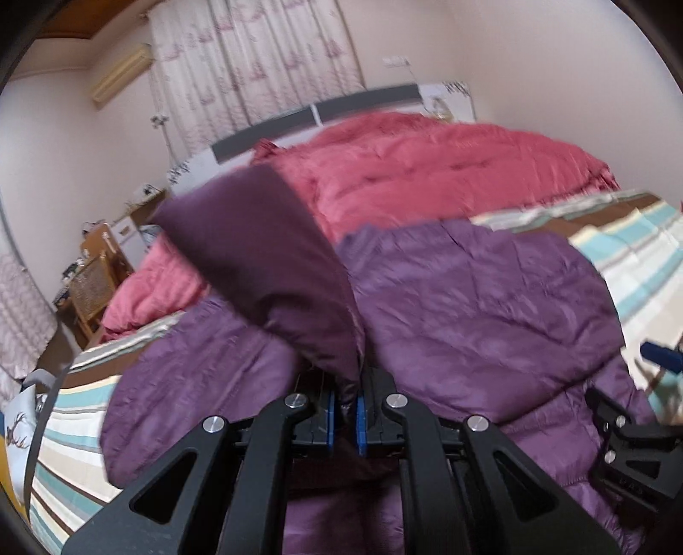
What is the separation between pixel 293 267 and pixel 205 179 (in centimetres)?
236.1

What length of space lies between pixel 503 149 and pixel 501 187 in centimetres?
31.8

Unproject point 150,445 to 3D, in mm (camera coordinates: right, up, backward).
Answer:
(-163, -136, -148)

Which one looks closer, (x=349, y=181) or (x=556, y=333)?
(x=556, y=333)

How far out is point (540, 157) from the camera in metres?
0.549

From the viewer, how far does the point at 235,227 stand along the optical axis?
0.245 feet

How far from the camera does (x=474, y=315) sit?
182mm

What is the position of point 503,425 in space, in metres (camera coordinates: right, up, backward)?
(0.093, -0.079, -0.115)

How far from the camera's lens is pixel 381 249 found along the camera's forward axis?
0.289 metres

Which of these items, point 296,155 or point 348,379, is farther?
point 296,155

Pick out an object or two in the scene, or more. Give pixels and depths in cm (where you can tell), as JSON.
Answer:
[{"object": "jacket", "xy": [265, 256], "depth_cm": 7.8}, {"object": "wicker chair", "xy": [92, 282]}]

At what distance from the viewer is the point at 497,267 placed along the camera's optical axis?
212mm

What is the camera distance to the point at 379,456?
0.065 metres

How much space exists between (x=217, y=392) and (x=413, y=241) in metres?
0.244

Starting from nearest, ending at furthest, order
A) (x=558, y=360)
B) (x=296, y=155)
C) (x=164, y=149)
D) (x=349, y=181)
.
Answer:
(x=558, y=360)
(x=349, y=181)
(x=296, y=155)
(x=164, y=149)

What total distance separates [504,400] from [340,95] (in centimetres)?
230.0

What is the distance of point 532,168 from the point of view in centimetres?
53.0

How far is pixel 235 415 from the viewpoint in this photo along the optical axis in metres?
0.155
